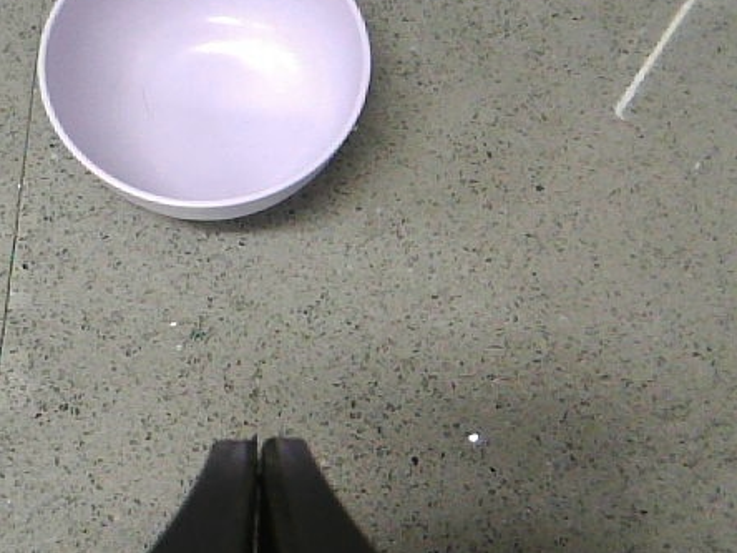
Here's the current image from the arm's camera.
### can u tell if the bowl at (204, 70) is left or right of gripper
Left

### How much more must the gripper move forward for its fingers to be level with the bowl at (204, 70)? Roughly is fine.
About 0.29 metres

